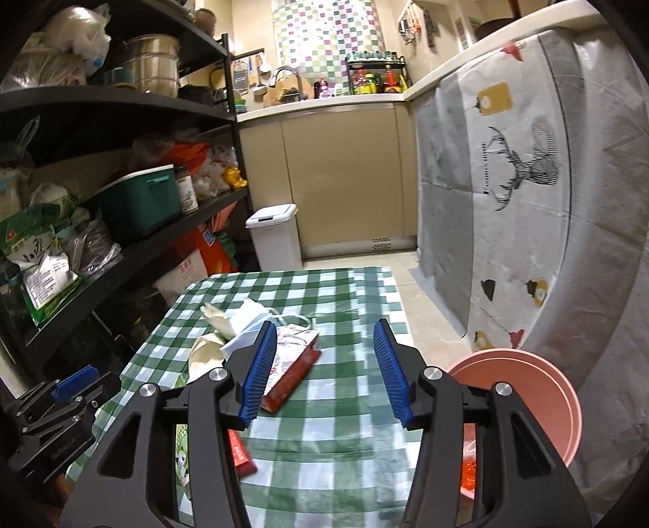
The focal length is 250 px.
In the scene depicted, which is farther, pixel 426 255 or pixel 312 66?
pixel 312 66

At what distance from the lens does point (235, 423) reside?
0.203 ft

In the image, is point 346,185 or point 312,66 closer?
point 346,185

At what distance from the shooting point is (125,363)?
1.467 ft

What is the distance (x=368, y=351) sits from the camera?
0.328 metres

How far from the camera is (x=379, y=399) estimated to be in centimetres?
25.5

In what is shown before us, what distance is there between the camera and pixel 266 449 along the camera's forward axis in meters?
0.208

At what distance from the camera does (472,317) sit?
63.3 centimetres

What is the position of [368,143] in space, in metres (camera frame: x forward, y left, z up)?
(1.072, -0.210, 0.583)

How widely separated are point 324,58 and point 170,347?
1.908 m

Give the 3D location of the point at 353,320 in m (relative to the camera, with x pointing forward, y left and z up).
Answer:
(0.396, -0.048, -0.087)

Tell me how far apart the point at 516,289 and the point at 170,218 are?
89.2 centimetres

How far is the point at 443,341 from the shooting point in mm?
713

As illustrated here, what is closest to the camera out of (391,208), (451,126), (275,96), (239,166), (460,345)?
(451,126)

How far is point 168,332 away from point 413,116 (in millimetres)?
1223

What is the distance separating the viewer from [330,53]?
4.283 feet

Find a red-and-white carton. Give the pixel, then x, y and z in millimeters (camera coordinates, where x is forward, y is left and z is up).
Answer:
(294, 364), at (284, 36, -118)

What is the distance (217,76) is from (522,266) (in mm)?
2081
